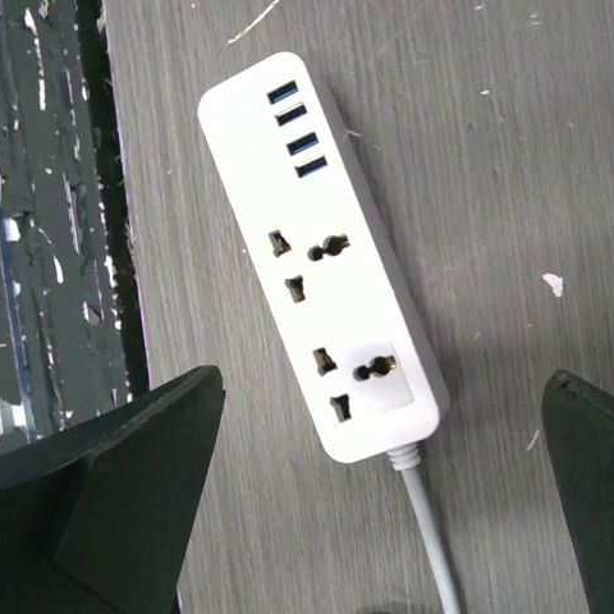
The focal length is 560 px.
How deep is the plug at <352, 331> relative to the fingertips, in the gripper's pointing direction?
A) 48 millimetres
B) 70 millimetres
A
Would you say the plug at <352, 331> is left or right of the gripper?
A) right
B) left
B
